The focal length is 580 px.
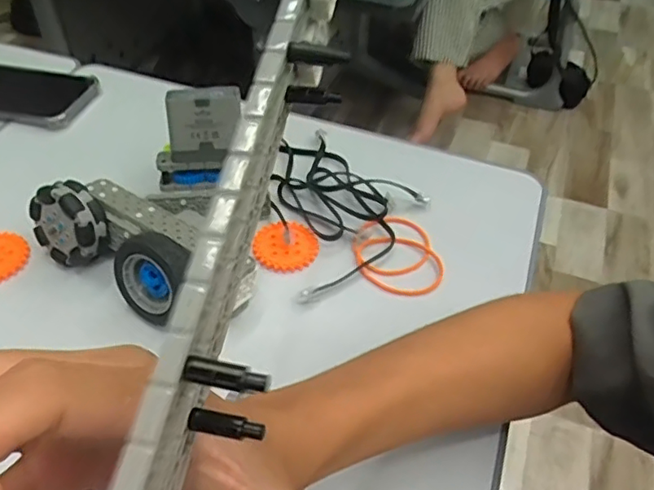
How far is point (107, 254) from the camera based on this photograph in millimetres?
431

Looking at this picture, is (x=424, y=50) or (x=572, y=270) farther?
(x=424, y=50)

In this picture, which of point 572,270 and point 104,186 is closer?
point 104,186

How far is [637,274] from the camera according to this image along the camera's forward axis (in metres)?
1.306

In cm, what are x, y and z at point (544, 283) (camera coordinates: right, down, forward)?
(46.7, 8.3, 129.5)

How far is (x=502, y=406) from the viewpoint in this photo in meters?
0.317

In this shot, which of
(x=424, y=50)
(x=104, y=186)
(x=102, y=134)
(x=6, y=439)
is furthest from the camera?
(x=424, y=50)

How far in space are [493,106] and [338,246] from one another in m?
1.332

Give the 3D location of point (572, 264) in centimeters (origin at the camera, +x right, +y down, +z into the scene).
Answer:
(51.8, 4.2, 127.3)

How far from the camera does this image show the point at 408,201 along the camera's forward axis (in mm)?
499

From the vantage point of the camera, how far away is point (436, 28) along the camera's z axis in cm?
138.1

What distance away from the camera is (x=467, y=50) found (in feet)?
4.772

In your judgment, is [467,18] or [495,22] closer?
[467,18]

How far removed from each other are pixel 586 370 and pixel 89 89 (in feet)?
1.623

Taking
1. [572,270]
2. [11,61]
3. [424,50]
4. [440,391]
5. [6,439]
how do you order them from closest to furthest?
[6,439] < [440,391] < [11,61] < [572,270] < [424,50]

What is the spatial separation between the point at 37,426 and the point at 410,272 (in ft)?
1.154

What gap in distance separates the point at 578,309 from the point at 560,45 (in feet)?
4.860

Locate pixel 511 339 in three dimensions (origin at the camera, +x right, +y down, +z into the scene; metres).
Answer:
(0.096, 0.050, 0.314)

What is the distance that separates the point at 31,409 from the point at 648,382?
0.278m

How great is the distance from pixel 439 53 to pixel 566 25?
0.373m

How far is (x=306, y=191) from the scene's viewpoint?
1.637 ft

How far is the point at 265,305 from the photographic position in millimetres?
417

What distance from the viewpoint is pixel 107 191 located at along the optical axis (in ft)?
1.419
